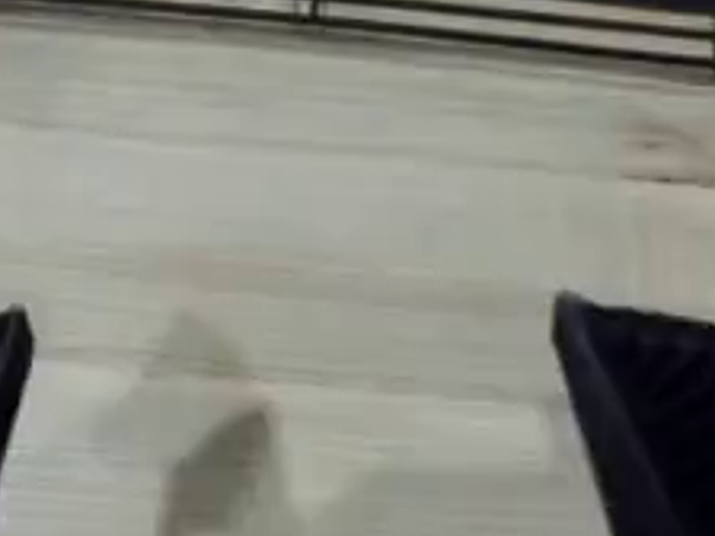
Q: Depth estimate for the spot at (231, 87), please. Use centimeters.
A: ~45.9 cm
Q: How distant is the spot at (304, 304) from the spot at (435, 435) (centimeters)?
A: ~6.8 cm
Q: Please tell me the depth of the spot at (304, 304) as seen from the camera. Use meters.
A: ~0.442 m
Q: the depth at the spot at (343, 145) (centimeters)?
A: ~45.7 cm
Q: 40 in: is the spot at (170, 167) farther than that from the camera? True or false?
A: false
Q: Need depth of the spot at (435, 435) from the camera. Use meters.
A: ~0.435 m
